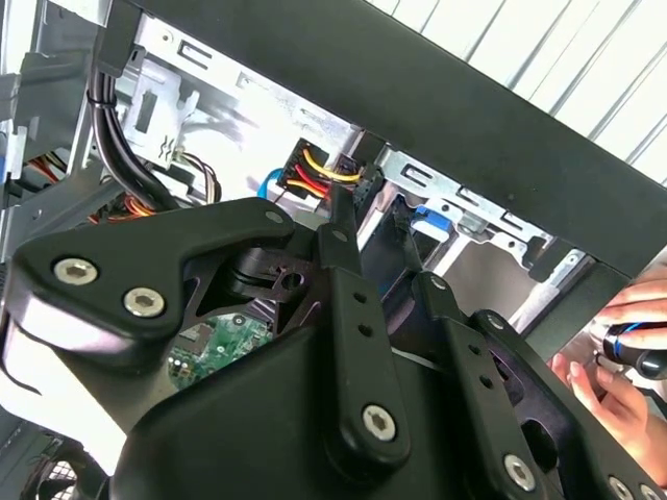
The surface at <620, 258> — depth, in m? I'd say 0.168 m.
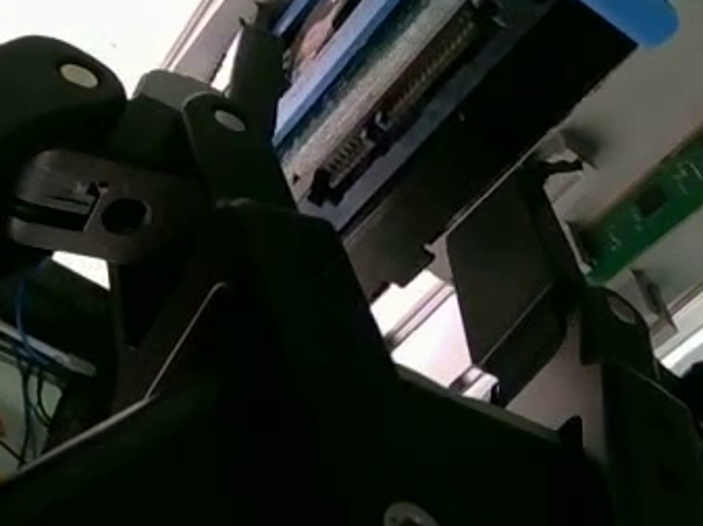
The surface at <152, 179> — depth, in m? I'd say 0.104 m.
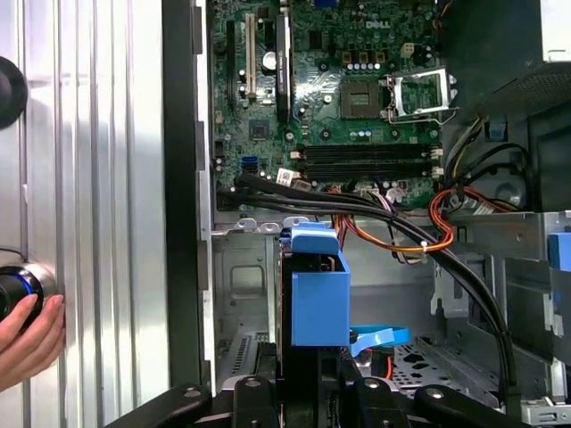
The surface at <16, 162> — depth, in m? I'd say 0.387 m.
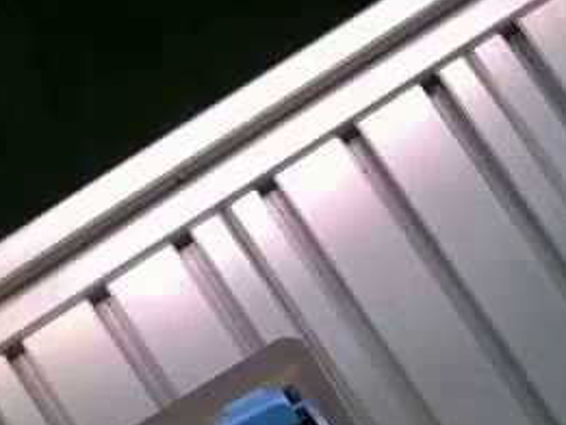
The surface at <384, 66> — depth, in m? I'd say 0.360 m.
